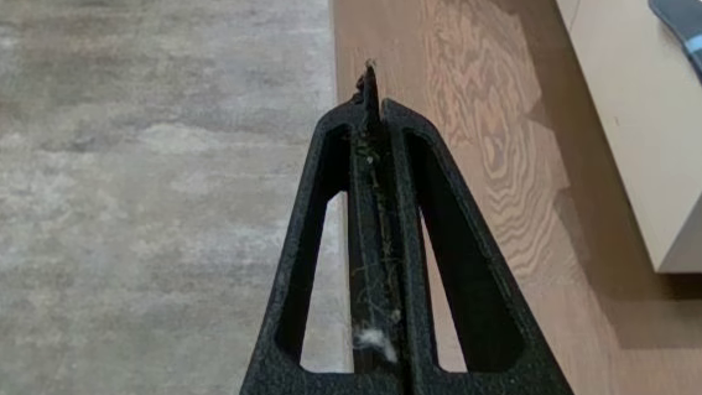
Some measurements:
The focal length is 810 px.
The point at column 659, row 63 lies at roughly 1.21 meters from the camera.
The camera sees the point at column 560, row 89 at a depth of 1.67 meters.
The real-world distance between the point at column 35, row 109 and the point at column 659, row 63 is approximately 1.14 meters.
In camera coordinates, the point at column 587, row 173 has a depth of 1.52 meters.
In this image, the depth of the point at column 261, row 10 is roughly 1.78 meters.
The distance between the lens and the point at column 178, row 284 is 1.32 meters.
